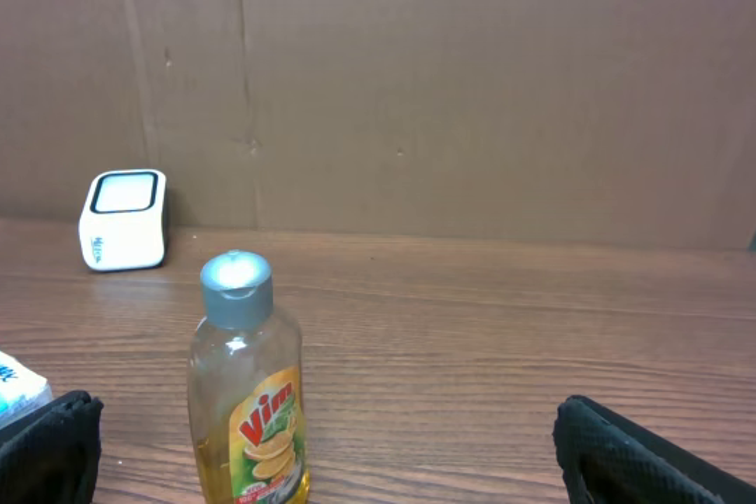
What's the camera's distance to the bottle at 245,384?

20.5 cm

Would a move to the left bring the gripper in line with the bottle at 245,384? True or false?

true

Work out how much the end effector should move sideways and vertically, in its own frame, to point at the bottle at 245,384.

left 4.3 cm, down 6.9 cm

